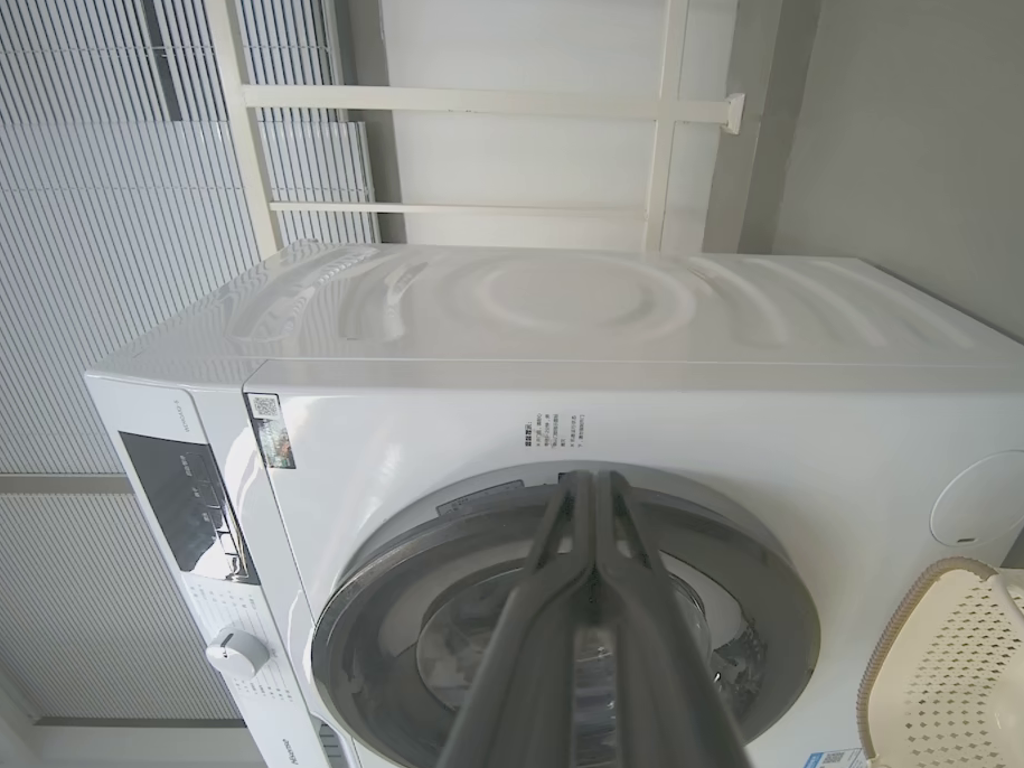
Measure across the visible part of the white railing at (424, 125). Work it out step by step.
Actual size ≈ 87.4 cm
Opposite edges: (231, 125), (739, 125)
Apparent size = 739 - 231 = 508 px
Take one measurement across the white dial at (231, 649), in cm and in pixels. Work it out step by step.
Actual size ≈ 5.2 cm
Opposite edges: (215, 637), (258, 669)
Apparent size = √((258 - 215)² + (669 - 637)²) = 54 px
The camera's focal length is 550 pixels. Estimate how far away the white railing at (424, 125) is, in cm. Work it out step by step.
Distance from the camera = focal length · actual size / apparent size = 550 · 87.4 / 508 = 94.6 cm
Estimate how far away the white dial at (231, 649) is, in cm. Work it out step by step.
Distance from the camera = focal length · actual size / apparent size = 550 · 5.2 / 54 = 53.0 cm
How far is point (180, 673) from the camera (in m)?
1.734
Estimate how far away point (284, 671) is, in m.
0.549
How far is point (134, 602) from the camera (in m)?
1.570
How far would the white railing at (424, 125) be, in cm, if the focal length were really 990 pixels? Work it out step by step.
Distance from the camera = focal length · actual size / apparent size = 990 · 87.4 / 508 = 170.3 cm
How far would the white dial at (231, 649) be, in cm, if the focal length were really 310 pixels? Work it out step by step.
Distance from the camera = focal length · actual size / apparent size = 310 · 5.2 / 54 = 29.9 cm
